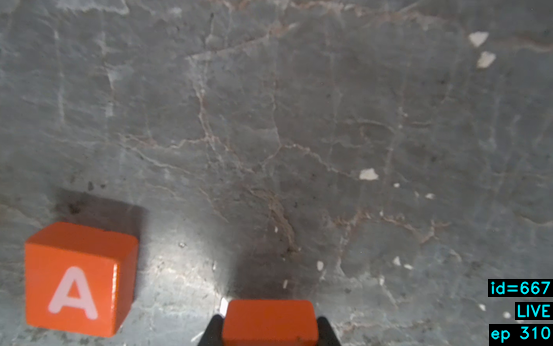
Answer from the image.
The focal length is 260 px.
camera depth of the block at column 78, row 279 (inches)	3.2
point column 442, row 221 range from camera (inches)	4.0
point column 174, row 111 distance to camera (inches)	3.4
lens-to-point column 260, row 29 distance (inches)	3.2
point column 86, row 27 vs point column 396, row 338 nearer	point column 86, row 27
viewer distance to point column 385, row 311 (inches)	4.4
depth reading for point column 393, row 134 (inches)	3.6
